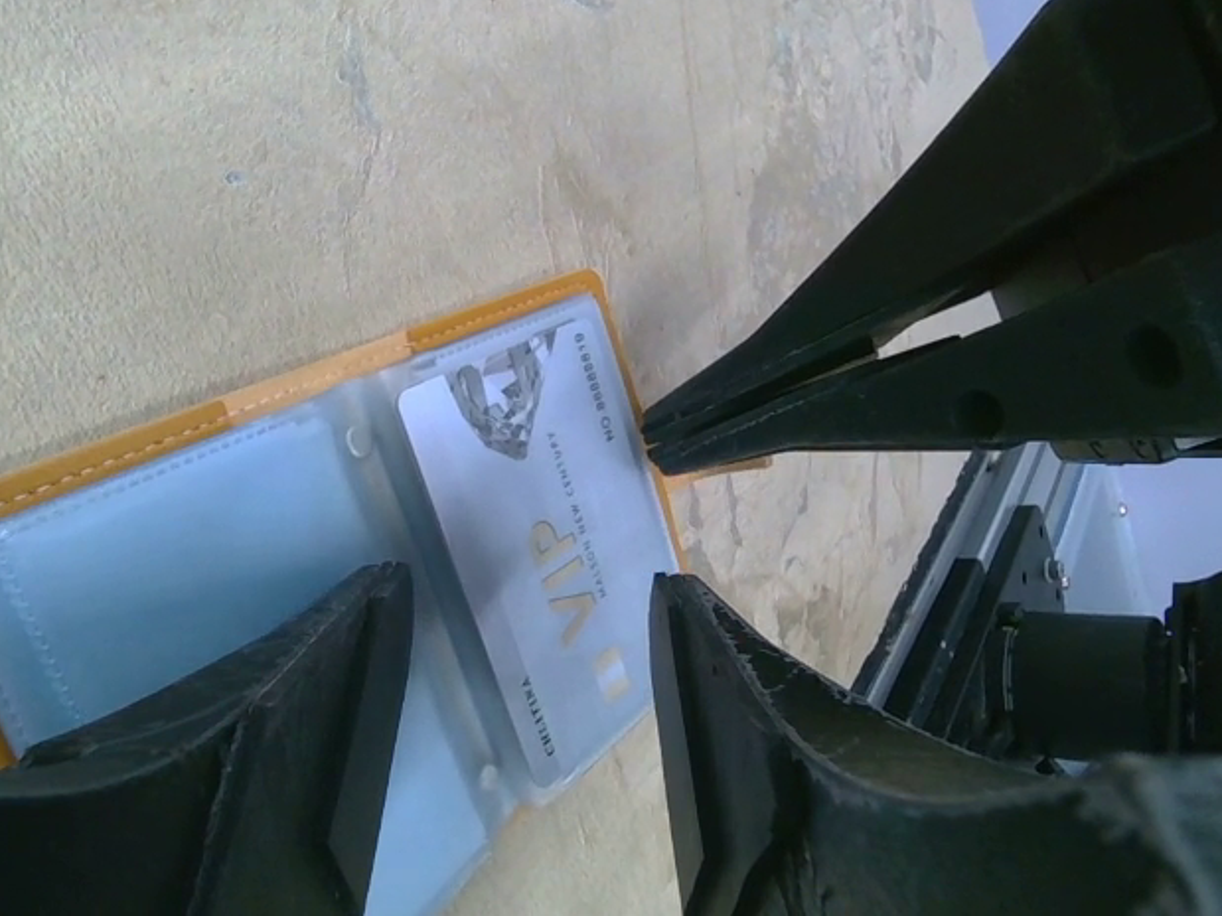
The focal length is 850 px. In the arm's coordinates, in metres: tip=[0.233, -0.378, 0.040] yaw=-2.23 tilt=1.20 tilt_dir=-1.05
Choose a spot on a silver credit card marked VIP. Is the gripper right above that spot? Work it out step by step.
Silver credit card marked VIP: pixel (555, 541)
Going straight down, the gripper lands at: (462, 588)
Error right in the image: about 0.023 m
Error up in the image: about 0.011 m
Image right, in the arm's axes = (cos(yaw), sin(yaw)) = (cos(-2.23), sin(-2.23)) = (-0.612, -0.790)
Image up, in the arm's axes = (-sin(yaw), cos(yaw)) = (0.790, -0.612)
Move = error right * image right + error up * image up = 0.023 * (-0.612, -0.790) + 0.011 * (0.790, -0.612) = (-0.005, -0.025) m
Goal = tip + move = (0.233, -0.378) + (-0.005, -0.025) = (0.228, -0.403) m
Distance to move = sqrt((-0.005)^2 + (-0.025)^2) = 0.025 m
Lined up (within 0.02 m)? 0.025 >= 0.02, so no
